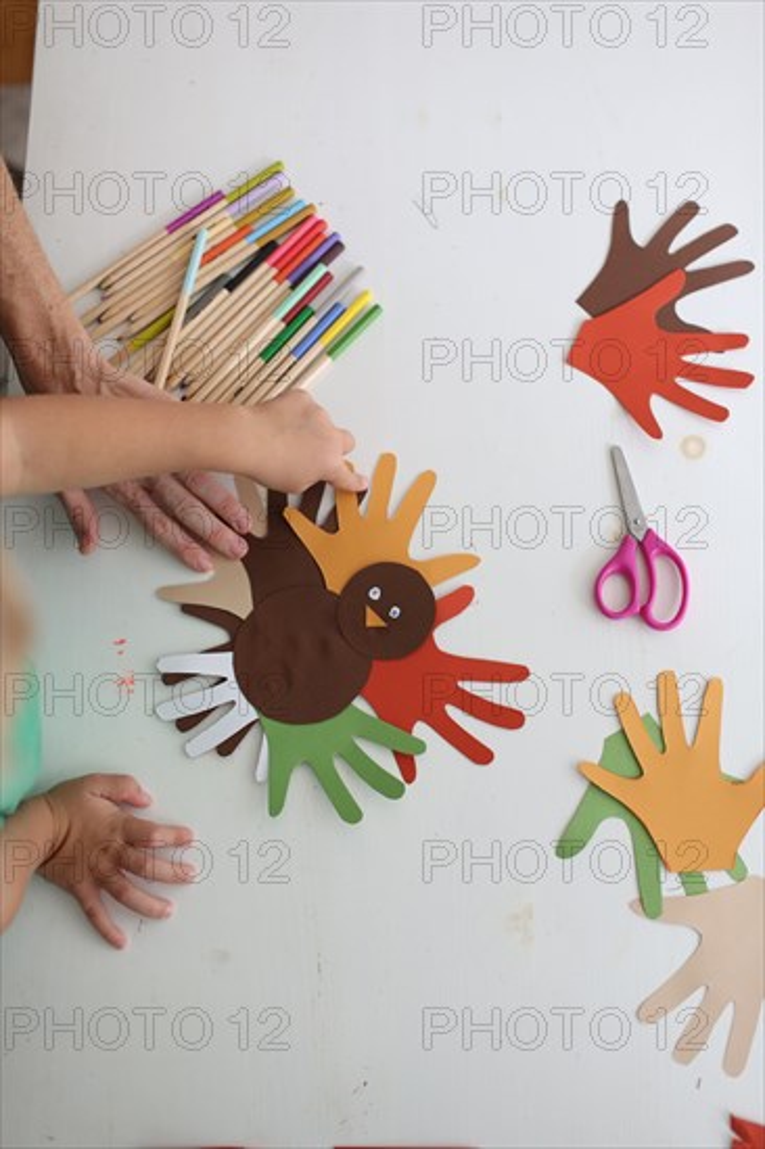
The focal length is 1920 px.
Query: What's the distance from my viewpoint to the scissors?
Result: I'd say 1.29m.
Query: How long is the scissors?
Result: About 0.12m, I think.
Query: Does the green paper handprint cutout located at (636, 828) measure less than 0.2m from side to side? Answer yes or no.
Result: yes
